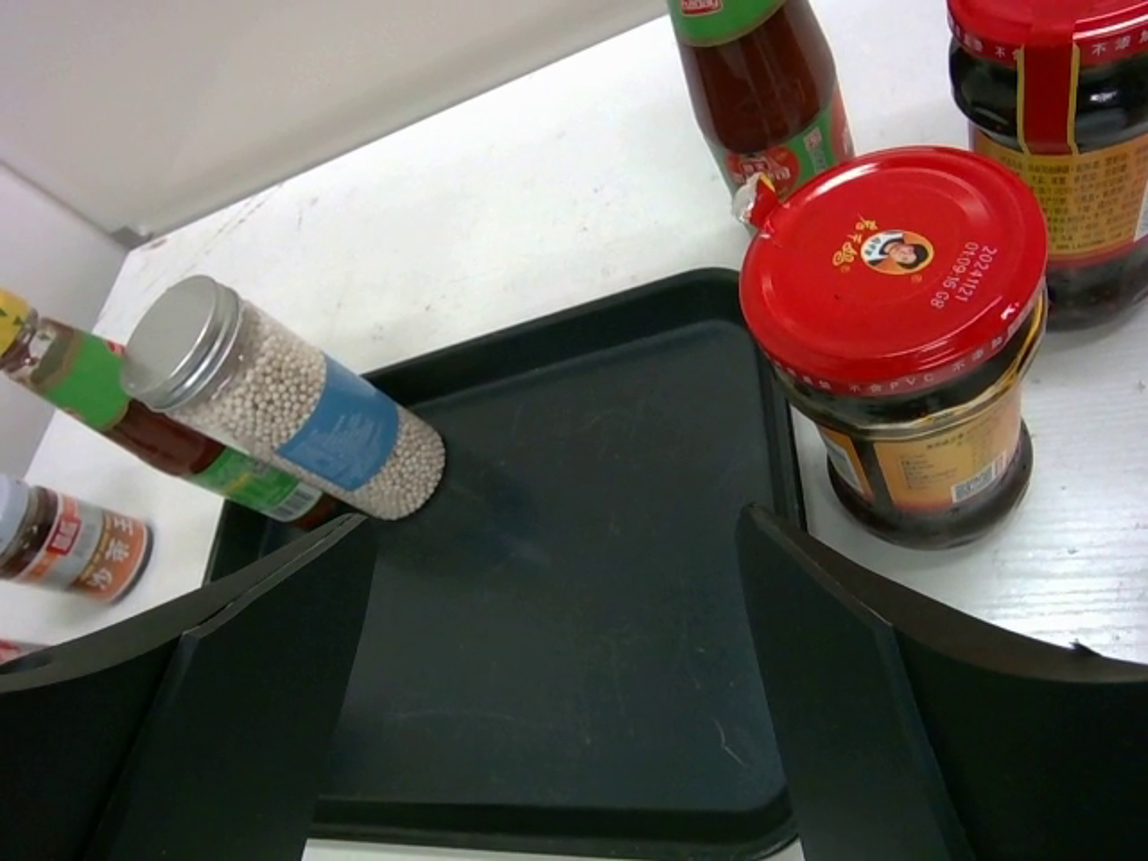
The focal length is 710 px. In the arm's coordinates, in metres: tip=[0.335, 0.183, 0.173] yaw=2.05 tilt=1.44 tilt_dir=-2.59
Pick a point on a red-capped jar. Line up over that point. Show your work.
Red-capped jar: pixel (894, 309)
Going straight down, the gripper lands at: (763, 673)
Error right in the image ≈ 0.075 m
Error up in the image ≈ 0.042 m
Image right, in the arm's axes = (cos(yaw), sin(yaw)) = (cos(2.05), sin(2.05)) = (-0.461, 0.887)
Image up, in the arm's axes = (-sin(yaw), cos(yaw)) = (-0.887, -0.461)
Move = error right * image right + error up * image up = 0.075 * (-0.461, 0.887) + 0.042 * (-0.887, -0.461) = (-0.072, 0.047) m
Goal = tip + move = (0.335, 0.183) + (-0.072, 0.047) = (0.263, 0.230) m
Length of the move = sqrt((-0.072)^2 + 0.047^2) = 0.086 m
Lined up before moving (within 0.02 m)? 0.086 >= 0.02, so no
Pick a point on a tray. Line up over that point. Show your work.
Tray: pixel (556, 695)
Going straight down, the gripper lands at: (763, 673)
Error right in the image ≈ -0.088 m
Error up in the image ≈ 0.002 m
Image right, in the arm's axes = (cos(yaw), sin(yaw)) = (cos(2.05), sin(2.05)) = (-0.461, 0.887)
Image up, in the arm's axes = (-sin(yaw), cos(yaw)) = (-0.887, -0.461)
Move = error right * image right + error up * image up = -0.088 * (-0.461, 0.887) + 0.002 * (-0.887, -0.461) = (0.039, -0.079) m
Goal = tip + move = (0.335, 0.183) + (0.039, -0.079) = (0.374, 0.104) m
Length of the move = sqrt(0.039^2 + (-0.079)^2) = 0.088 m
Lined up before moving (within 0.02 m)? 0.088 >= 0.02, so no
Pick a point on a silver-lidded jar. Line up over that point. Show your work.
Silver-lidded jar: pixel (208, 359)
Going straight down, the gripper lands at: (763, 673)
Error right in the image ≈ -0.158 m
Error up in the image ≈ 0.107 m
Image right, in the arm's axes = (cos(yaw), sin(yaw)) = (cos(2.05), sin(2.05)) = (-0.461, 0.887)
Image up, in the arm's axes = (-sin(yaw), cos(yaw)) = (-0.887, -0.461)
Move = error right * image right + error up * image up = -0.158 * (-0.461, 0.887) + 0.107 * (-0.887, -0.461) = (-0.022, -0.189) m
Goal = tip + move = (0.335, 0.183) + (-0.022, -0.189) = (0.313, -0.006) m
Length of the move = sqrt((-0.022)^2 + (-0.189)^2) = 0.190 m
Lined up before moving (within 0.02 m)? 0.190 >= 0.02, so no
